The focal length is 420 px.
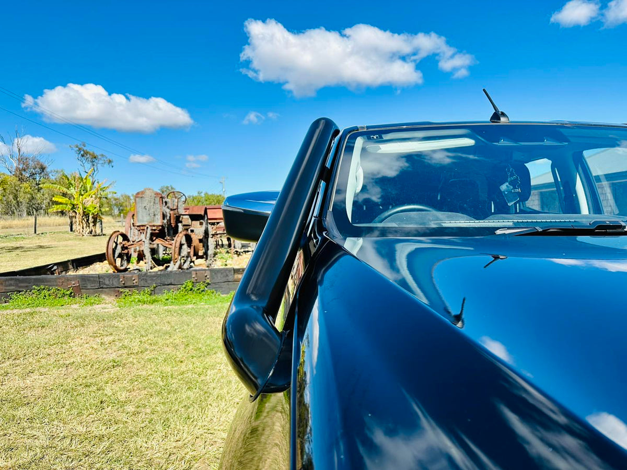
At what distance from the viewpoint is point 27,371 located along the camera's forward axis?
12.2 feet

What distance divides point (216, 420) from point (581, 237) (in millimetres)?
2558

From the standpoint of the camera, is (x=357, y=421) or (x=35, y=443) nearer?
(x=357, y=421)

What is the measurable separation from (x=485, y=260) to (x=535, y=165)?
43.9 inches

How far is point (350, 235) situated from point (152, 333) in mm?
4251

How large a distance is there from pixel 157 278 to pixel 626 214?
6198mm

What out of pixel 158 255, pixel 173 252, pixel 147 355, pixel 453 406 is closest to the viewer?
pixel 453 406

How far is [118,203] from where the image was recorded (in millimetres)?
70688

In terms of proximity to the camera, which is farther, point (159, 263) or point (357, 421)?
point (159, 263)

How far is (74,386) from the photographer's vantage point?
3393mm

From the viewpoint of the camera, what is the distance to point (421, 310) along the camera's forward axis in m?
0.65

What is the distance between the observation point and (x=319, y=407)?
0.54 m

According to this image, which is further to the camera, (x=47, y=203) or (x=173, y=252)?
(x=47, y=203)

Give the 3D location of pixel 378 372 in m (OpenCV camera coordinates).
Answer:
(0.08, 0.17, 0.53)

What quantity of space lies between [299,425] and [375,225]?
2.69 ft

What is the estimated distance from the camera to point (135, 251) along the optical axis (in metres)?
11.9

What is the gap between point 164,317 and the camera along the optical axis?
5.50 m

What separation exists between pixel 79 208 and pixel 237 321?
1172 inches

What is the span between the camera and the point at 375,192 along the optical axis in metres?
1.53

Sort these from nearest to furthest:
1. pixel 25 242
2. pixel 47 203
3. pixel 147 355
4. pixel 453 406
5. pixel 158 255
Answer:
pixel 453 406 → pixel 147 355 → pixel 158 255 → pixel 25 242 → pixel 47 203

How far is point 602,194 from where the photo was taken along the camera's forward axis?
74.7 inches

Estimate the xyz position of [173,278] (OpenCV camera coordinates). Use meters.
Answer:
(-2.20, 0.67, 6.64)

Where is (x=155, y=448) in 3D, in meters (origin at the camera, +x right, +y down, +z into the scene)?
(-0.94, 1.28, 2.53)
